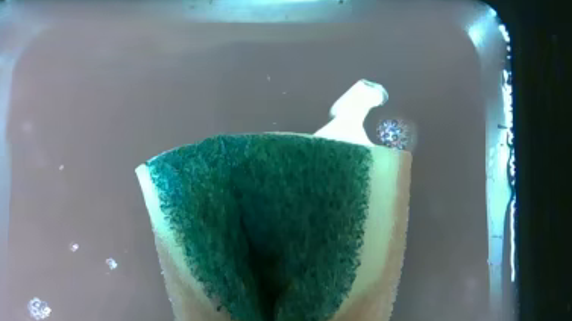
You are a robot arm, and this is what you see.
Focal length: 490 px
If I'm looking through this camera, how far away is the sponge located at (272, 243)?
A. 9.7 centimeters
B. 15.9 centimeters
A
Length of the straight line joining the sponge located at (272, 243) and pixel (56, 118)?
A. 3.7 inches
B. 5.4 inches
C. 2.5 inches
A
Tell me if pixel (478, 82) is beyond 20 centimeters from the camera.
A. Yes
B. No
B
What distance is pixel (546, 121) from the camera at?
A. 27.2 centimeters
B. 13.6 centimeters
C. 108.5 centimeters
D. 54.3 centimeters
B
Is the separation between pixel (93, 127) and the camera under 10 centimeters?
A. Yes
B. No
B
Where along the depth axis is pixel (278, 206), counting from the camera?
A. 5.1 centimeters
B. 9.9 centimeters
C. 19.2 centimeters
B
